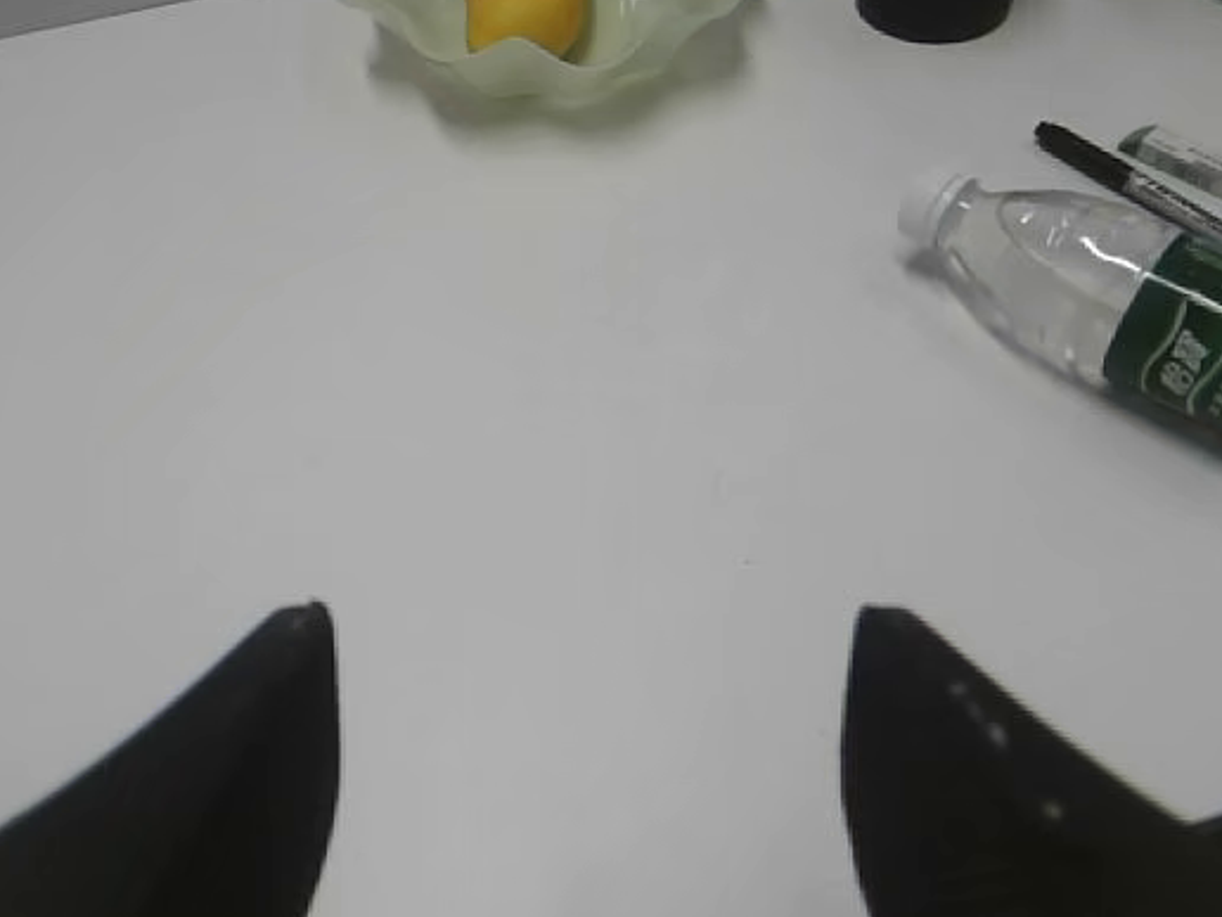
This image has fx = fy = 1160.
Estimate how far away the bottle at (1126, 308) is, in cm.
40.4
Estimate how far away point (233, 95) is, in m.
0.608
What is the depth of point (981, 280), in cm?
45.6
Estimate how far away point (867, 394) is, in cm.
44.7
